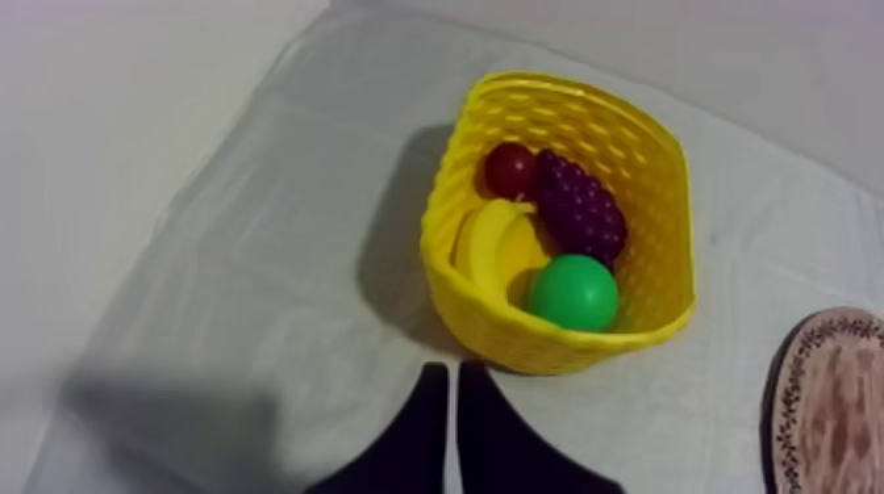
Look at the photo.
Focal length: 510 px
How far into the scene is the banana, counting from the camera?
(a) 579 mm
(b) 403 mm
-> b
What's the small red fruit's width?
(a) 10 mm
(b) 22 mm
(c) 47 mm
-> c
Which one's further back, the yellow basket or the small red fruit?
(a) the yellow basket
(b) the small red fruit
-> b
